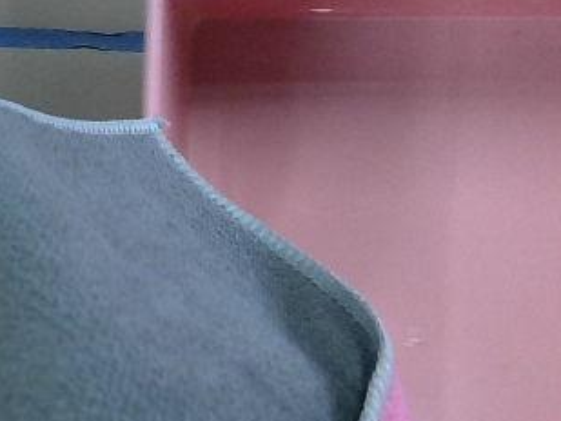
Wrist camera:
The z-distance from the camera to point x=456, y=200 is 41.4 centimeters.
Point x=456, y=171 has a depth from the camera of 41.4 centimeters.
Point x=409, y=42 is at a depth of 41.4 centimeters.
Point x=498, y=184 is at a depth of 41.5 centimeters.
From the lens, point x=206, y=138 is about 40.5 centimeters away.
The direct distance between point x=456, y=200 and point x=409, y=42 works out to 7.9 centimeters.
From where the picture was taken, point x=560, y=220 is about 41.7 centimeters away.
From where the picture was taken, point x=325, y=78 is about 41.1 centimeters away.
